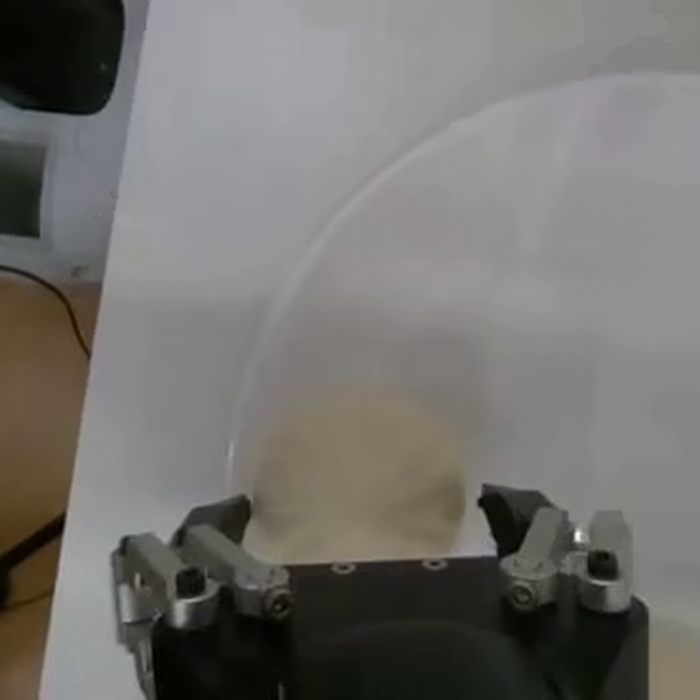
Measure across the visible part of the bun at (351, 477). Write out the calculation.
Physical size ≈ 8.2 cm
Opposite edges: (255, 477), (463, 477)
Apparent size = 463 - 255 = 208 px
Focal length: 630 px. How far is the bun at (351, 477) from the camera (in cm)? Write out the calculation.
Distance = focal length × physical size / apparent size = 630 × 8.2 / 208 = 24.8 cm
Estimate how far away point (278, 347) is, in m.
0.24
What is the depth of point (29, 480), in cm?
106.0
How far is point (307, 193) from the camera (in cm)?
27.0
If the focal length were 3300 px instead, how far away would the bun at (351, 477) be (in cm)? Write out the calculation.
Distance = focal length × physical size / apparent size = 3300 × 8.2 / 208 = 130.1 cm
